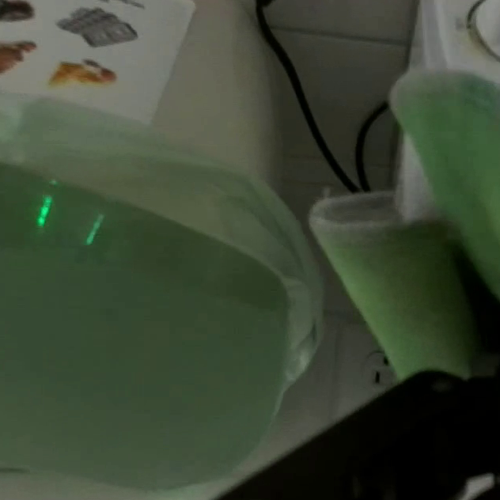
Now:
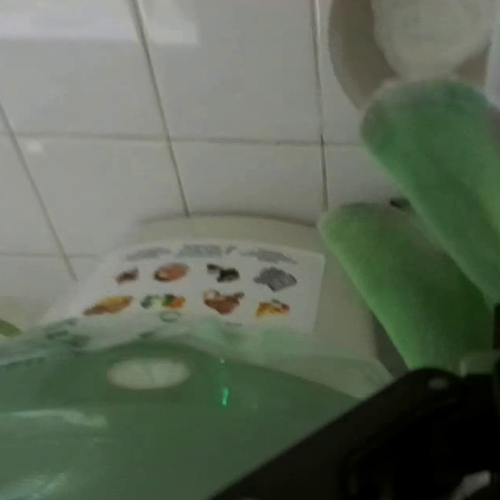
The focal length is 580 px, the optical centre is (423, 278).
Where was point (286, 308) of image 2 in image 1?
[110, 77]
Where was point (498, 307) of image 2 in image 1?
moved
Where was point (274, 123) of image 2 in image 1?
out of view
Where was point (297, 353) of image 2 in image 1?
[97, 152]
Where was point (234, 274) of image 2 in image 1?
[25, 10]
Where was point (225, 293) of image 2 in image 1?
out of view
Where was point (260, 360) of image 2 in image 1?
[20, 158]
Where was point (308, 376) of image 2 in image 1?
[113, 192]
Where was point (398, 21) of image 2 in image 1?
out of view
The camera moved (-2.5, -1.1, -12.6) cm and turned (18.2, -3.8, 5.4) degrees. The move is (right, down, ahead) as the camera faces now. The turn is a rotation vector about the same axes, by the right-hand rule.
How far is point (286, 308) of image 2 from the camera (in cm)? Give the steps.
In image 1: (110, 77)
Lens distortion: small
Corrected for the turn = (110, 77) rotated by (-18.2, 3.8, -5.4) degrees = (164, 297)
Parallax in x = 164 - 286 = -122 px
Pixels from centre = 164 - 423 = -259 px
Depth = (focal length * move right - pixels from centre * move ahead) / parallax = (580 * (-2.5) - (-259) * (-12.6)) / (-122) = (-1450 - 3263.4) / (-122) = -4713.4 / (-122) = 38.6 cm
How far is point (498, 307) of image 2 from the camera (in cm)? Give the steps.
In image 1: it moved, so can't triangulate
Depth: about 16.3 cm
